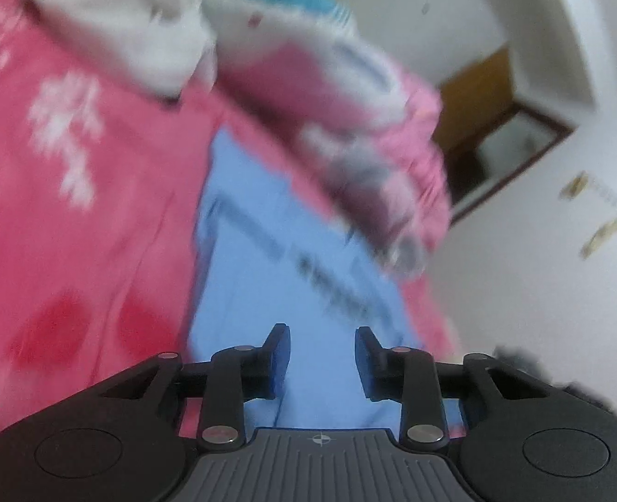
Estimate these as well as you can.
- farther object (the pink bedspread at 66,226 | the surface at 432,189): surface at 432,189
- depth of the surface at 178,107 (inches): 16.2
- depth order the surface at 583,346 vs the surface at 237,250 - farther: surface at 583,346
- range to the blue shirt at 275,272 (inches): 13.7
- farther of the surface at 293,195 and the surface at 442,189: surface at 442,189
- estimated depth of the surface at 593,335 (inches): 48.3
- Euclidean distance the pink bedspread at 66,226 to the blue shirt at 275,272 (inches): 8.5
